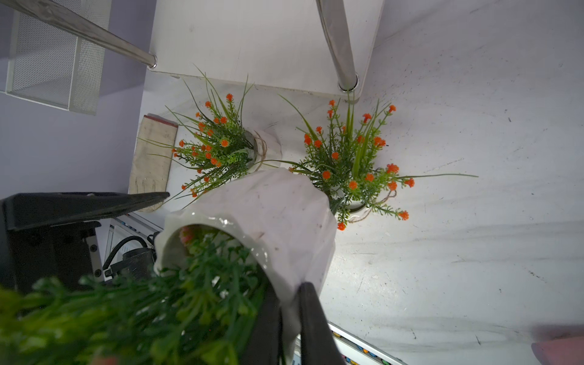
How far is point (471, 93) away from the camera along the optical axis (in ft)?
0.993

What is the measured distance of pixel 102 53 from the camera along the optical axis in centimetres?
43.4

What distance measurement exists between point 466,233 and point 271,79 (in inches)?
15.09

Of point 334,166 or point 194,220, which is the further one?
point 334,166

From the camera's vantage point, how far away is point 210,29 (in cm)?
41.3

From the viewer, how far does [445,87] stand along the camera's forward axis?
0.315 m

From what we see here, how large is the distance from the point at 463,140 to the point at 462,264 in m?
0.174

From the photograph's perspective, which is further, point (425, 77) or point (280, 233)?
point (425, 77)

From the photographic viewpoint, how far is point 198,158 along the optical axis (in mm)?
295

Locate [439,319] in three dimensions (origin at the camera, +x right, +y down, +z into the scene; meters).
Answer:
(0.233, 0.204, 0.317)

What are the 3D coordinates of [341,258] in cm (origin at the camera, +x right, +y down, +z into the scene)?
(9.6, 13.7, 37.5)

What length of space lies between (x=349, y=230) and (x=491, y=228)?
19.8cm

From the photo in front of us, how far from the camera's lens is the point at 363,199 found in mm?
228

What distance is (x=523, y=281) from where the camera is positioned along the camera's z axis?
280mm

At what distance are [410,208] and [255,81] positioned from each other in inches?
13.16

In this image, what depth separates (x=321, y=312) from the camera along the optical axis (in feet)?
0.244

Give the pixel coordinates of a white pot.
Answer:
(271, 214)

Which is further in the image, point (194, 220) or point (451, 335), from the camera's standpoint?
point (451, 335)
